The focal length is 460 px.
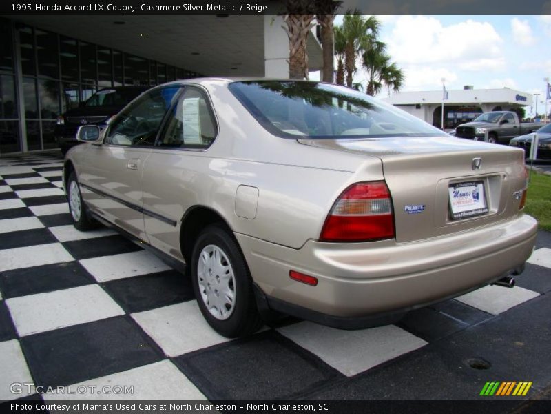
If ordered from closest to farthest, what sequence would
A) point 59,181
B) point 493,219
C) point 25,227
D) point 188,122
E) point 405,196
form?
point 405,196
point 493,219
point 188,122
point 25,227
point 59,181

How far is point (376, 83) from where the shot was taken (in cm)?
2720

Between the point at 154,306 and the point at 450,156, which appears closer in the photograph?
the point at 450,156

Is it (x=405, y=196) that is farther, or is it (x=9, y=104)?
(x=9, y=104)

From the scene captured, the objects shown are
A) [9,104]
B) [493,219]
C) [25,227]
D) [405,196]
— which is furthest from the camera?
[9,104]

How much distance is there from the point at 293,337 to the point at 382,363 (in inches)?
21.2

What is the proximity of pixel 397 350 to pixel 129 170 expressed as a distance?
228cm

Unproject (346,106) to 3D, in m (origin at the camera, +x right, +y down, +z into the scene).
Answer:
(0.47, -0.67, 3.08)

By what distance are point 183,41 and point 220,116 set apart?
14.9 metres

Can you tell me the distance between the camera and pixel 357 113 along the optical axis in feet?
9.87

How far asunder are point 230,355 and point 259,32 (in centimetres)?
1402

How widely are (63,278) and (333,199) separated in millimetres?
2515

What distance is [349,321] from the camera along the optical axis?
2027mm

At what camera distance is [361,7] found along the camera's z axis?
50.8 ft

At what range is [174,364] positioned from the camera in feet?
7.77

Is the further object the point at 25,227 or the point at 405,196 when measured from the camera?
the point at 25,227

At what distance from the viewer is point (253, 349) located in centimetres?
256

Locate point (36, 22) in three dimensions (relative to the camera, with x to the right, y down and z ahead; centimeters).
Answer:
(-693, -534, 1334)

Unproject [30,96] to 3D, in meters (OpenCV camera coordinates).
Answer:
(-7.39, -3.34, 13.91)

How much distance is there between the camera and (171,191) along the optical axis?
9.59ft

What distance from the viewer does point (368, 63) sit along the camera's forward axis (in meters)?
25.8

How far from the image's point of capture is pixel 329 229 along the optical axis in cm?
199

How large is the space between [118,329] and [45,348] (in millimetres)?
400
